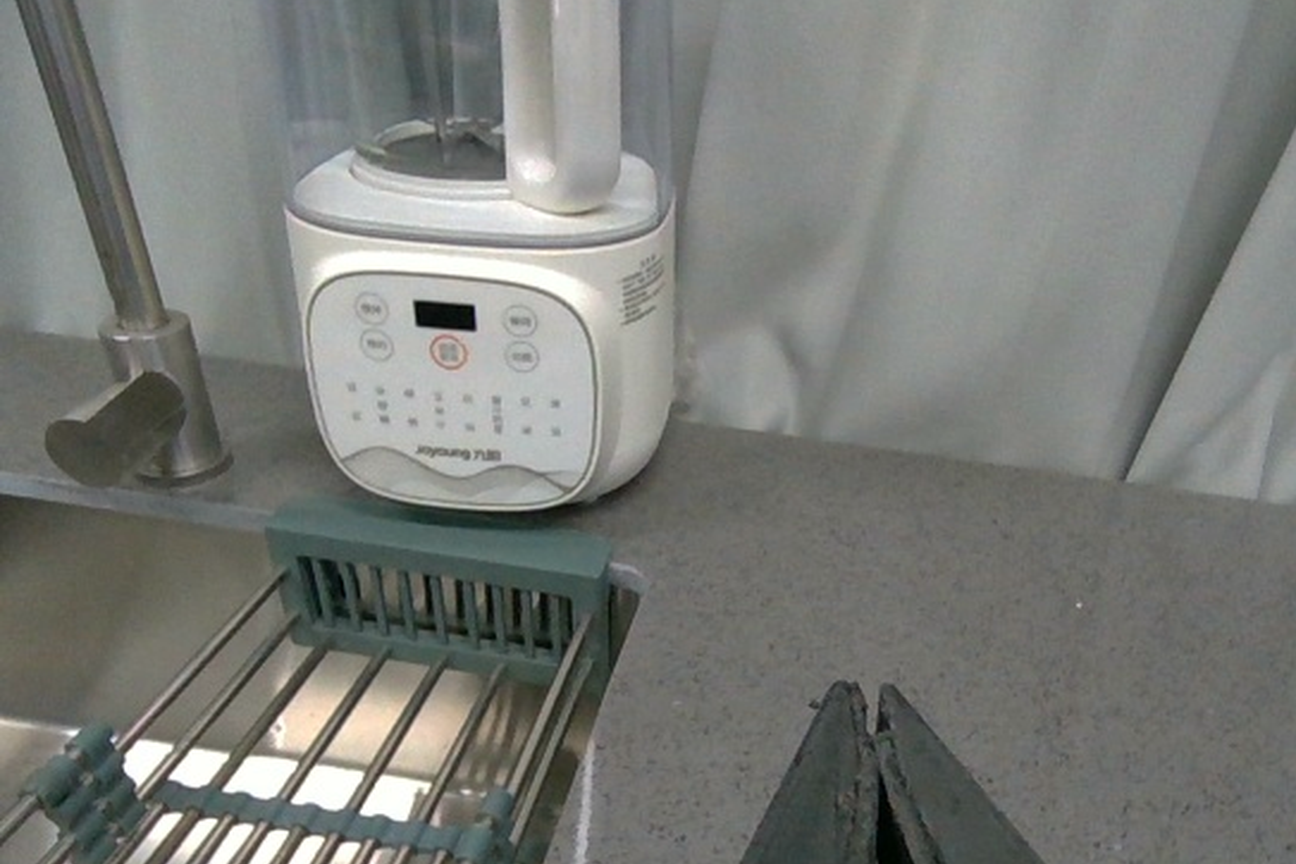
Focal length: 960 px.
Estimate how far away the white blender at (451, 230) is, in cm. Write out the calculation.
Real span ≈ 19.0 cm
Opposite edges: (289, 233), (671, 227)
Span in the image = √((671 - 289)² + (233 - 227)²) = 382 px
Distance from the camera = focal length · real span / span in the image = 960 · 19.0 / 382 = 47.7 cm
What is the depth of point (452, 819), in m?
0.49
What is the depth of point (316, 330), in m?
0.47
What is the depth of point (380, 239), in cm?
45.0
